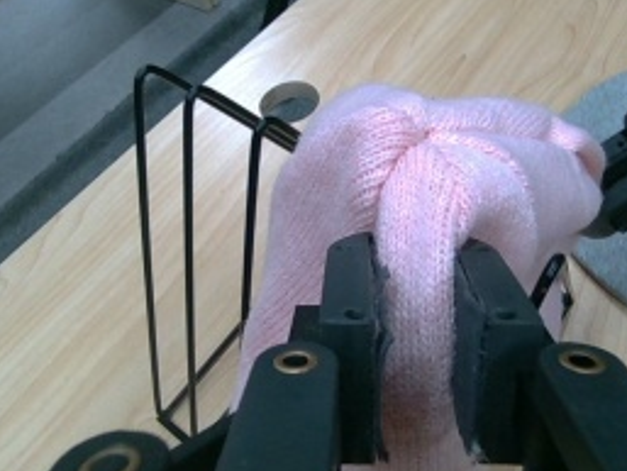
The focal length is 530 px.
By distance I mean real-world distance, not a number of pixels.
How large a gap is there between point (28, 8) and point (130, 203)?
1723 millimetres

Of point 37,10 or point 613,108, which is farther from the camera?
point 37,10

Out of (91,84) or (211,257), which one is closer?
(211,257)

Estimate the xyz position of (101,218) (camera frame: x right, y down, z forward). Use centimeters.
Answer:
(-15.5, -1.2, 40.3)

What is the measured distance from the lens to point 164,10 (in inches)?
64.92

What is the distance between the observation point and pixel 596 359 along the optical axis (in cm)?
6.5

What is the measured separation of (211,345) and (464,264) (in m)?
0.259

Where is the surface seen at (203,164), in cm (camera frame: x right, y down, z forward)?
(-8.3, -5.4, 41.4)

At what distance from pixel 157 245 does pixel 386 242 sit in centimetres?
30.5

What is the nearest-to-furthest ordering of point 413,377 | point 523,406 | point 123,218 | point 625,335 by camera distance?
point 523,406 < point 413,377 < point 625,335 < point 123,218

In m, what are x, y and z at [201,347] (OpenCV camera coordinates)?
(-0.068, 0.068, 0.326)

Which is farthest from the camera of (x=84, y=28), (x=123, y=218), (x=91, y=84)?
(x=84, y=28)

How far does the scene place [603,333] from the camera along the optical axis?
28.1 centimetres

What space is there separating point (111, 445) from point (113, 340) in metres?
0.303

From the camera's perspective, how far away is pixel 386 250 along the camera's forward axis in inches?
3.88

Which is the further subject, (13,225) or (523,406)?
(13,225)

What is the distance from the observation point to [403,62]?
43.7cm

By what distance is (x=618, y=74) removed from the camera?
1.237 feet

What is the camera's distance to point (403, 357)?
0.094 m

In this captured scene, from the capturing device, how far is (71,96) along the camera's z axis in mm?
1480

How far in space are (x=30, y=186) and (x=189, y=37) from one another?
0.597 m

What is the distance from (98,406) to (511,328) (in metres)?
0.302

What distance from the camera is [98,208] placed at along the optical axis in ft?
1.341
